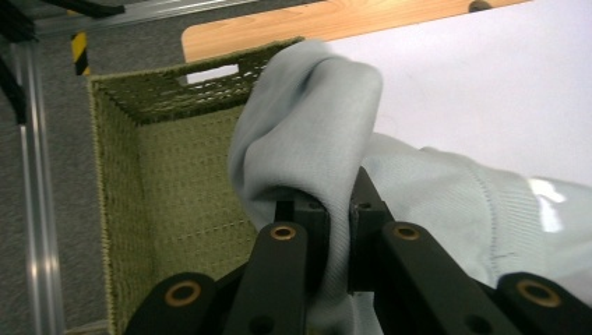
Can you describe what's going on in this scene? A black gripper is holding a piece of pale grey-blue fabric, with more of the fabric spread over a white surface on the right. An olive-green woven basket sits on the left, partly hidden by the fabric and the gripper. Grey carpet and a metal rail can be seen along the left side.
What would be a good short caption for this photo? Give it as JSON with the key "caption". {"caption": "A black gripper lifts pale fabric beside a green woven basket"}
Could you estimate how far the basket located at x=175, y=173 is from the camera (centimeters)? Just the number. 43.7
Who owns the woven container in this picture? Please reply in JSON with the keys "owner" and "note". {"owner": null, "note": "The photo doesn't show who owns it, so I can't tell."}
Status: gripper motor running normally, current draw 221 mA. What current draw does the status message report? The status message reports a current draw of 221 mA.
